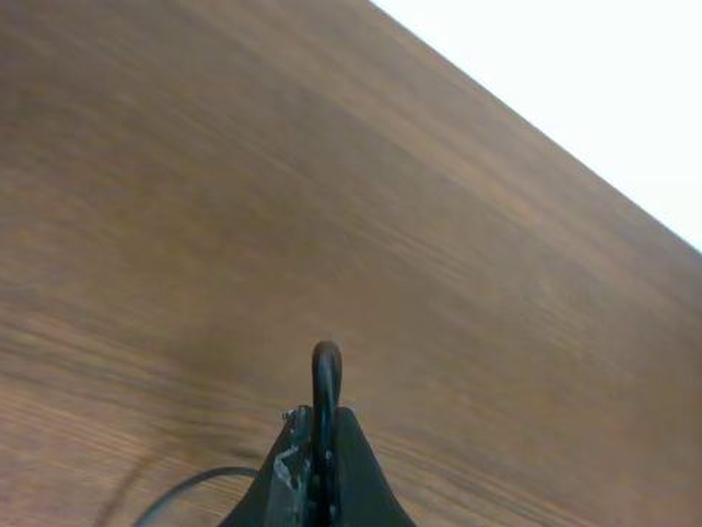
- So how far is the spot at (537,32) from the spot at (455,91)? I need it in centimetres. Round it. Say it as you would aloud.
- nine centimetres
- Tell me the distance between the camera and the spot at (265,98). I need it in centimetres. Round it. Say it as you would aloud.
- thirty-six centimetres
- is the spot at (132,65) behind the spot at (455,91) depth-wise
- no
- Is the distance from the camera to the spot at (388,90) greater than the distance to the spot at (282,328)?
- yes
